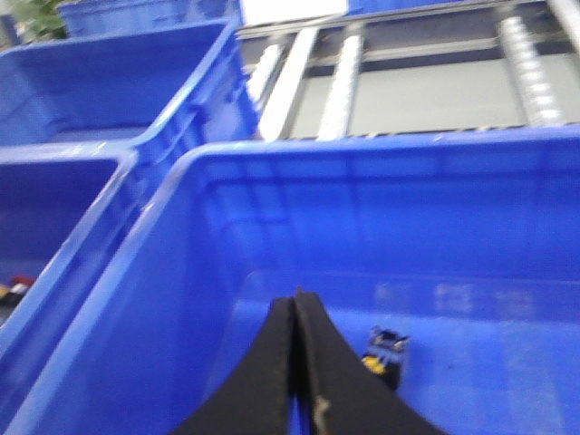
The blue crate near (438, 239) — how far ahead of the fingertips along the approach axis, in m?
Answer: 0.253 m
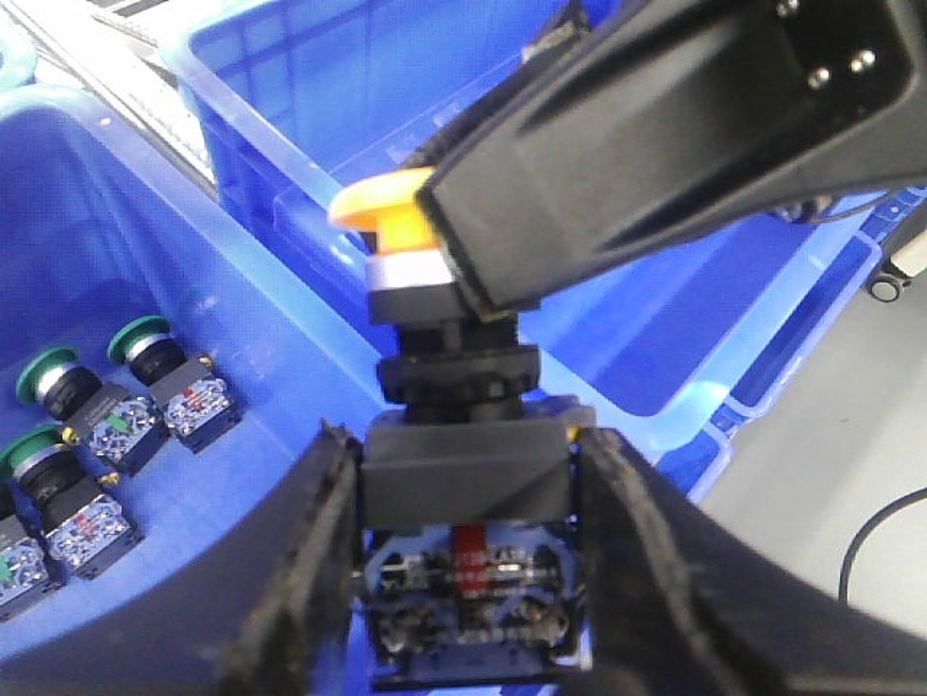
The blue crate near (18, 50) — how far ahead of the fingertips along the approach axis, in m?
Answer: 0.271 m
